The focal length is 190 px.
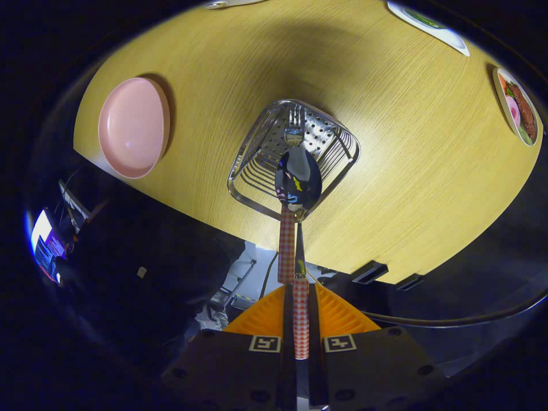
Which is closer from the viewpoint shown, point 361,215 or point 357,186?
point 357,186

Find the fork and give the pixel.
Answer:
(294, 127)

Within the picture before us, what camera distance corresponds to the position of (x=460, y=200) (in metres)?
0.187

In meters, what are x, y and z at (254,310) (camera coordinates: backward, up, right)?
(-0.096, -0.071, -0.014)

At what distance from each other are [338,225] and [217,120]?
24.4 cm

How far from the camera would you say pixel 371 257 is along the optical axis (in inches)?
11.99

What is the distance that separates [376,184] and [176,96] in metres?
0.314

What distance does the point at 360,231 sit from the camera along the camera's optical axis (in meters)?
0.273

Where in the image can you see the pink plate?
(133, 127)

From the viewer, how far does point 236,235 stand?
338 mm

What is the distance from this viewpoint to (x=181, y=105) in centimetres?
20.1

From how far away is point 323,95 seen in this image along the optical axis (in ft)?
0.544

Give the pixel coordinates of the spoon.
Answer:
(298,178)

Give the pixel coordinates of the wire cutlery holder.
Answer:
(332, 149)

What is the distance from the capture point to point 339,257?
31.9cm

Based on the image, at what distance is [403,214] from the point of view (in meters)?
0.233

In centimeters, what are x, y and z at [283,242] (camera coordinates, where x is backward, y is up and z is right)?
(-13.7, -3.2, 0.7)

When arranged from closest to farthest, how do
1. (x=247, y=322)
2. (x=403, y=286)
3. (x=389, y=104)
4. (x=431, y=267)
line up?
(x=247, y=322)
(x=389, y=104)
(x=431, y=267)
(x=403, y=286)

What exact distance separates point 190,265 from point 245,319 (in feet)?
1.065

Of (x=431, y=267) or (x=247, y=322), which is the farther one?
(x=431, y=267)

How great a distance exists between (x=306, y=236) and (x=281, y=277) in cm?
18.1

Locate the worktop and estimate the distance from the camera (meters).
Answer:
(418, 171), 0.188 meters
